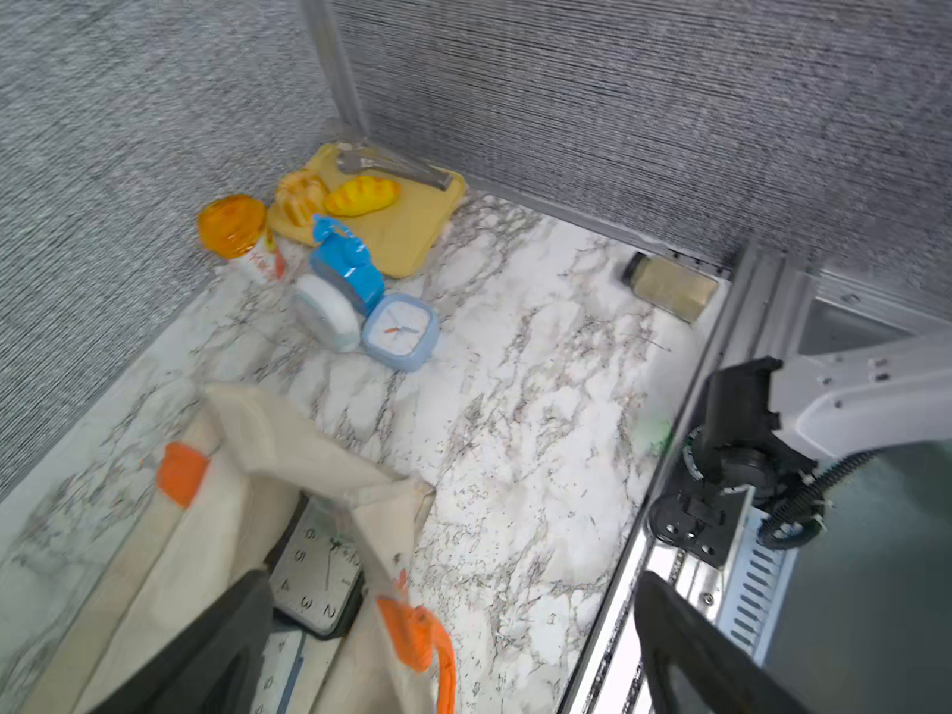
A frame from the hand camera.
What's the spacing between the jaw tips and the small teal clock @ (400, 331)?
The small teal clock @ (400, 331) lies roughly 446 millimeters from the fingertips.

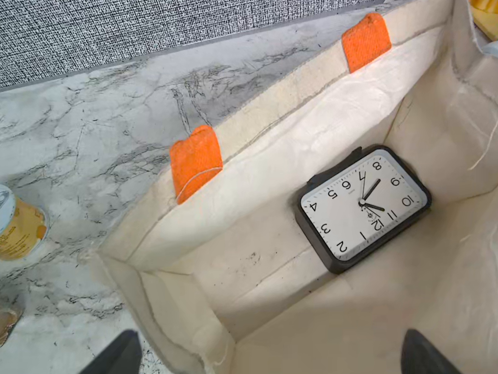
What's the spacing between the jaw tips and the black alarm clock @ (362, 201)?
The black alarm clock @ (362, 201) lies roughly 308 millimeters from the fingertips.

